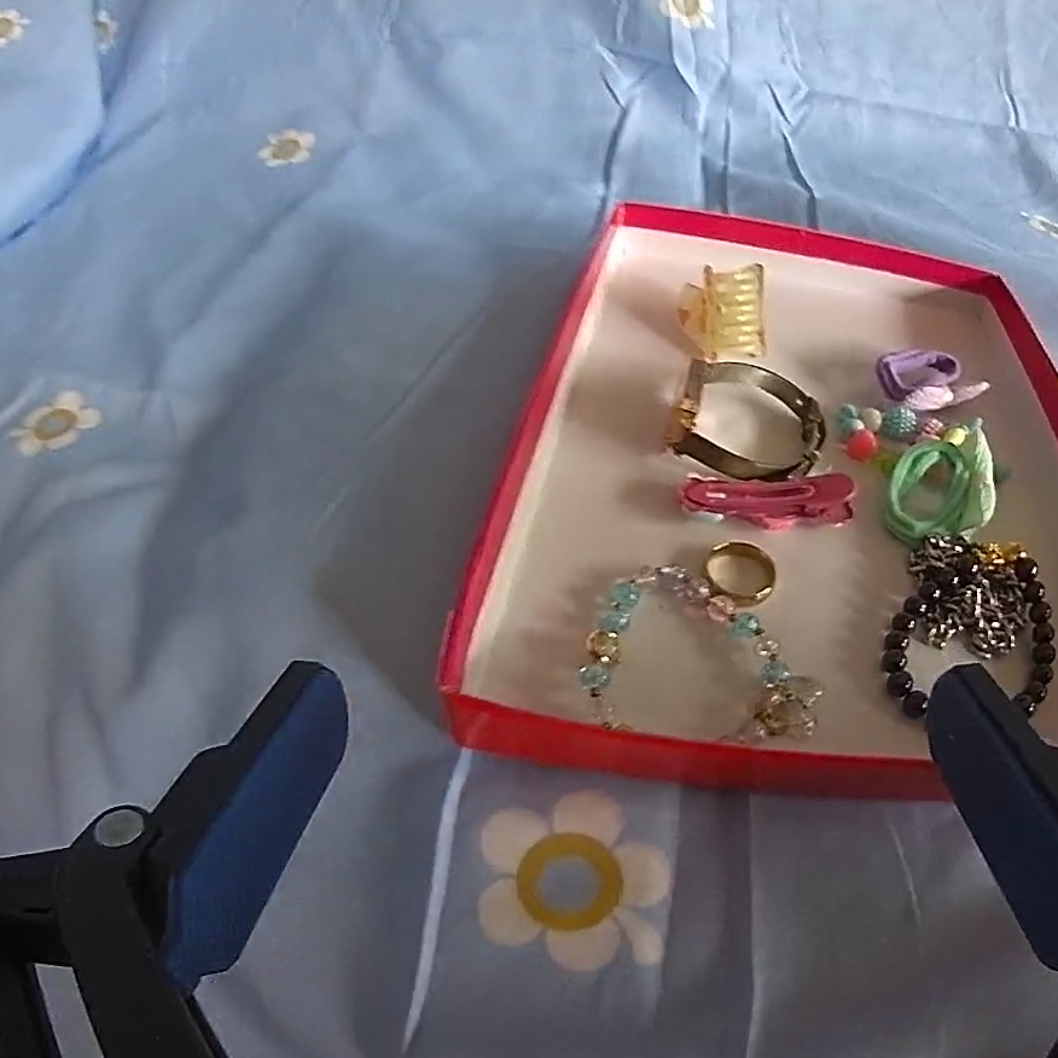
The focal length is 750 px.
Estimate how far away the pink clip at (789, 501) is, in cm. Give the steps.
True span ≈ 5.6 cm
Endpoints: (681, 505), (853, 499)
Apparent span = √((853 - 681)² + (505 - 499)²) = 172 px
Distance = focal length × true span / apparent span = 750 × 5.6 / 172 = 24.4 cm
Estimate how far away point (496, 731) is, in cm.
16.8
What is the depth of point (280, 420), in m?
0.282
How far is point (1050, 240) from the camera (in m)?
0.453
